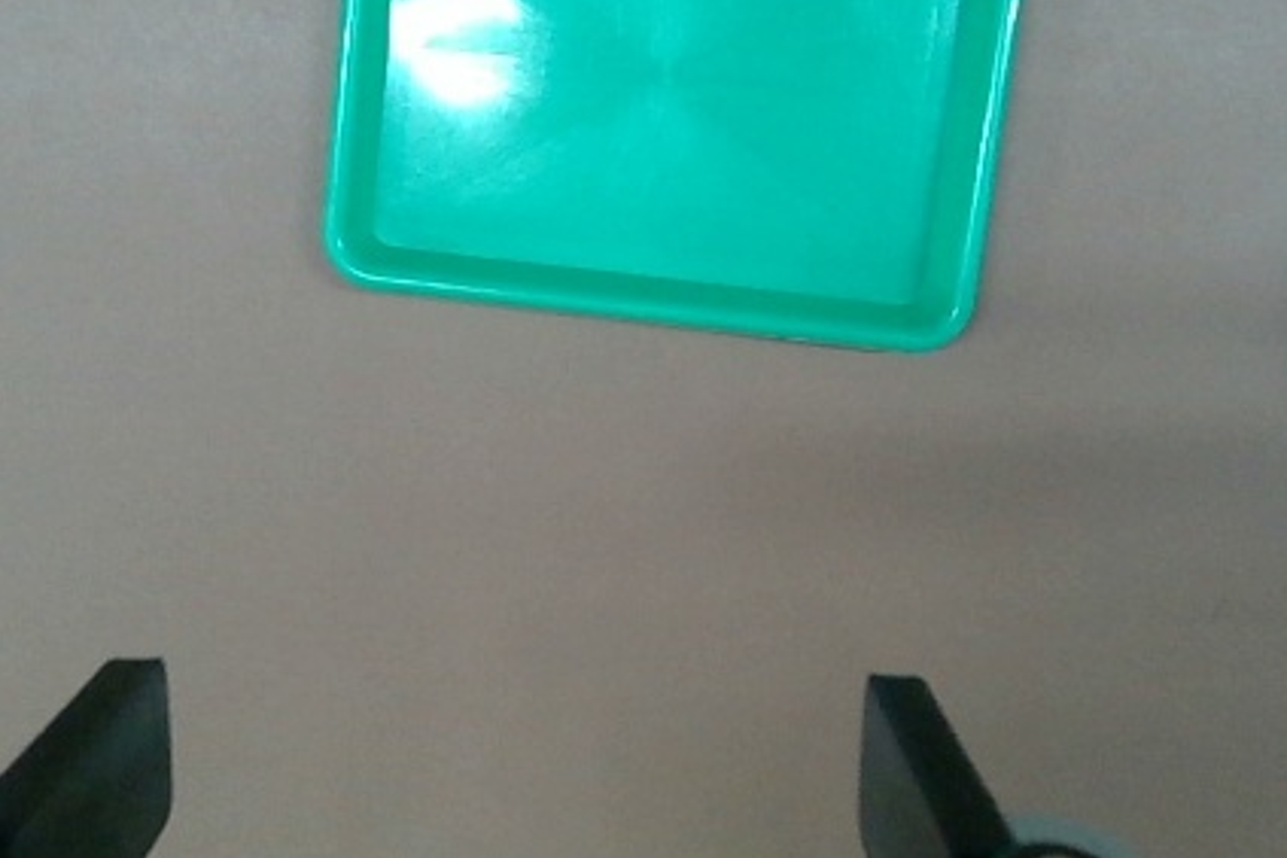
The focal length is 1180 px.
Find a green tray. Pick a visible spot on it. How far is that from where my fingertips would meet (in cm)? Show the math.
Where the fingertips would meet: at (516, 742), depth: about 16.4 cm
Green tray: at (673, 71), depth: about 61.6 cm
Forward = object depth - fingertip depth = 61.6 - 16.4 = 45.2 cm
Right of the fingertips: about 5.4 cm
Down from the fingertips: about -17.9 cm
Distance = sqrt(forward^2 + right^2 + down^2) = sqrt(45.2^2 + 5.4^2 + (-17.9)^2) = 48.9 cm
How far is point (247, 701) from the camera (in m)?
0.67
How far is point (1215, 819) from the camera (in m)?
0.67
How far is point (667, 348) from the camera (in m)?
0.64
